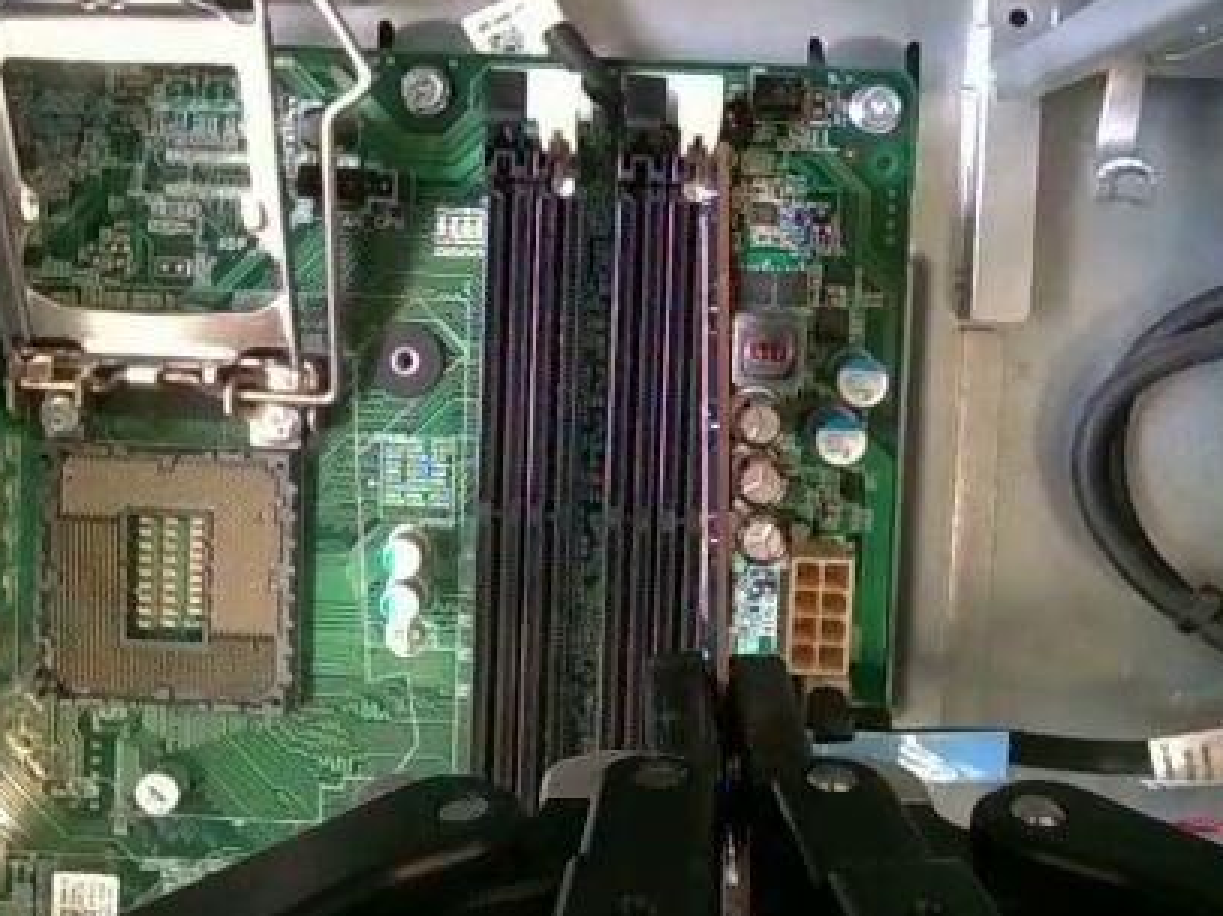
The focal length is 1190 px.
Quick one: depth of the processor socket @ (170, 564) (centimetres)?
About 19.4cm.
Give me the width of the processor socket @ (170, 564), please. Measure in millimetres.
Just about 41mm.
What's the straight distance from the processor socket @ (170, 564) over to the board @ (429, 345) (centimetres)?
The distance is about 5.6cm.
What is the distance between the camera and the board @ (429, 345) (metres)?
Depth: 0.193m.
